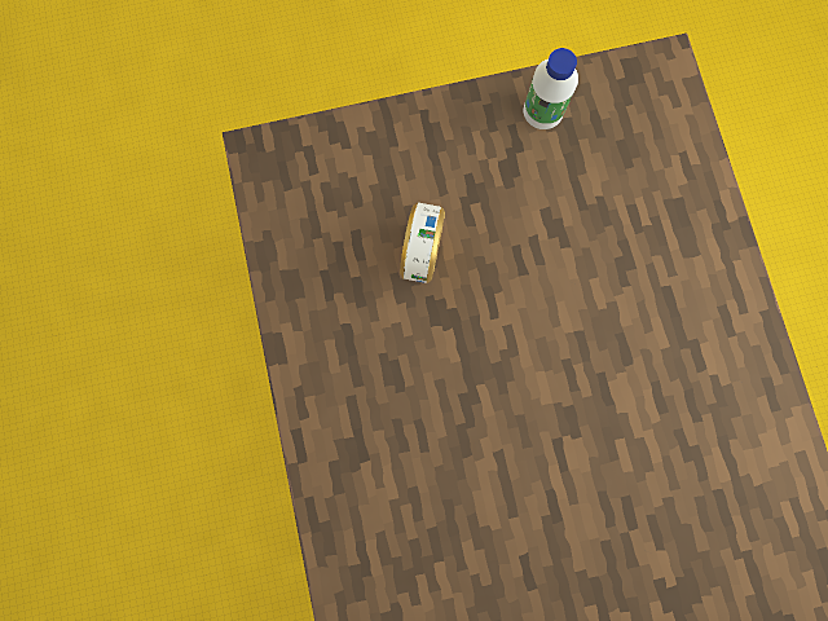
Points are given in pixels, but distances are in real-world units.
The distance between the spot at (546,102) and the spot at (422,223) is 8 inches.
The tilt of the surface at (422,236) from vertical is 84 degrees.
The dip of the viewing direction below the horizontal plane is 79 degrees.
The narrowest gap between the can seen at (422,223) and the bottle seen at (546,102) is 6 inches.
